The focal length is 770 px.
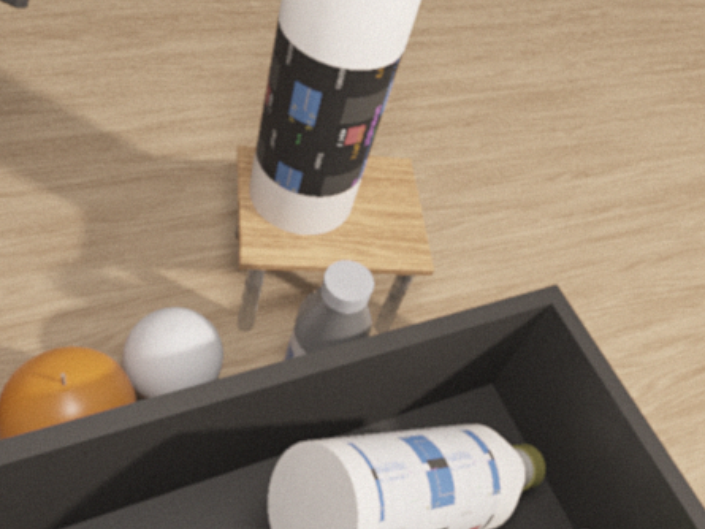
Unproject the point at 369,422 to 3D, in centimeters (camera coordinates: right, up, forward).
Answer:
(1.3, -11.4, 56.3)

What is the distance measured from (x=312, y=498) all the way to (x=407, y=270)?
19.7cm

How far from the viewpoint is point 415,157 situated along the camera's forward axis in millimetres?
752

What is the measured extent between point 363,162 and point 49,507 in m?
0.28

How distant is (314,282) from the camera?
637mm

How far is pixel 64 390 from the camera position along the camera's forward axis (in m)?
0.46

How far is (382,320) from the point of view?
60.8cm

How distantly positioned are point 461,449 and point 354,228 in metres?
0.18

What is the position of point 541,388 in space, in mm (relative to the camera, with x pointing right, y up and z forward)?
(136, -89, 554)

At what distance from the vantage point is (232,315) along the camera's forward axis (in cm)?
60.1

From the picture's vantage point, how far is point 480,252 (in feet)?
2.28

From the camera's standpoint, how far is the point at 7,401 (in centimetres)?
46.2

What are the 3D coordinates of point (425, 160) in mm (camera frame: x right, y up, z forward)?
(72, 102, 752)

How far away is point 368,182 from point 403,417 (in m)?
0.18

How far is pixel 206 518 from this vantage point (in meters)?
0.51

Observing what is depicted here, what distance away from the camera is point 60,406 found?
1.496ft

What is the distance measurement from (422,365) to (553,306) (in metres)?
0.10
